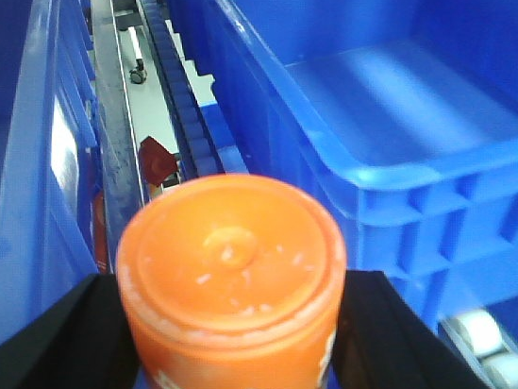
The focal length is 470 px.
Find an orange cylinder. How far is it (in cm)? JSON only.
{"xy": [231, 256], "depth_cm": 9.2}
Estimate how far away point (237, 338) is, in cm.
8.1
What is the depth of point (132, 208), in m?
0.426
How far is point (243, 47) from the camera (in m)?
0.359
